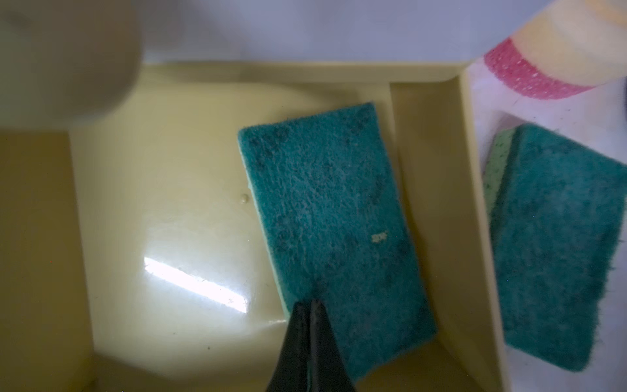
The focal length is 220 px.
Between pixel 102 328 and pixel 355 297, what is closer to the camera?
pixel 355 297

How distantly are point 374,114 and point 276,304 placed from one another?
116 millimetres

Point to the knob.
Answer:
(65,57)

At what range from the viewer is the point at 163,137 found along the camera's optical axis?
133 millimetres

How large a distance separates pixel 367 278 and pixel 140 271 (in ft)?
0.426

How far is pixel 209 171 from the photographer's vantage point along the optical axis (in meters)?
0.134

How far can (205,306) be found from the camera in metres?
0.130

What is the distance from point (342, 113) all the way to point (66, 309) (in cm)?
17.4

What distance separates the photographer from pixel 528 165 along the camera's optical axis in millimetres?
124

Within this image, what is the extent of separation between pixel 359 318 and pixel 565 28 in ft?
0.557

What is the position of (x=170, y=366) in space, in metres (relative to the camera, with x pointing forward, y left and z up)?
(0.127, 0.079, -0.095)

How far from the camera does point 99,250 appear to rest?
12.8 centimetres

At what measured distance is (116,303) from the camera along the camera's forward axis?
0.128 meters

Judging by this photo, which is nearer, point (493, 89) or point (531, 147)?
point (531, 147)

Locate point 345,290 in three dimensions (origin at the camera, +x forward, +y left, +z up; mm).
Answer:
(102, -18, -43)

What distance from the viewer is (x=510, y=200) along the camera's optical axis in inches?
4.85

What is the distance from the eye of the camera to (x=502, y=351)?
3.22 inches

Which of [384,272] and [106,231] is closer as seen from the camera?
[384,272]

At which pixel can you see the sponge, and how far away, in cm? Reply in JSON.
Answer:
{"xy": [332, 220], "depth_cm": 10.4}

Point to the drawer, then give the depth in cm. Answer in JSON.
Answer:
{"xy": [152, 169], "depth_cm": 13.3}
